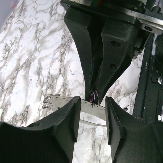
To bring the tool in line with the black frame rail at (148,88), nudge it right.
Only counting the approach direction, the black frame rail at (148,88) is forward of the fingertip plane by 20.4 cm.
